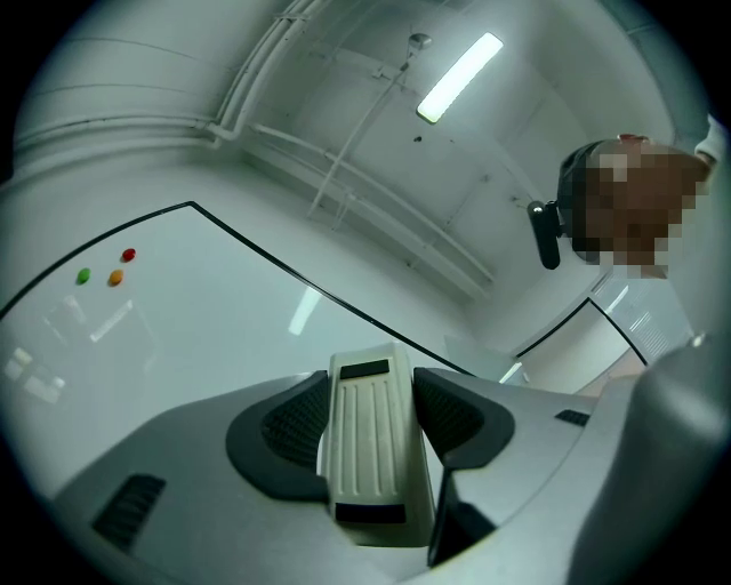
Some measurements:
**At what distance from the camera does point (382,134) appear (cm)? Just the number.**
154

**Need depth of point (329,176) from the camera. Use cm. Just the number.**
138

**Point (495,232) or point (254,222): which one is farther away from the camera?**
point (495,232)

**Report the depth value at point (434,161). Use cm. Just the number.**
160

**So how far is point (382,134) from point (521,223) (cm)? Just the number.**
203

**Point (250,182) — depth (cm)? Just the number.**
153

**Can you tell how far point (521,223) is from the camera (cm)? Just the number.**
169

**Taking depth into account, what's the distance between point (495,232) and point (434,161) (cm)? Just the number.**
115

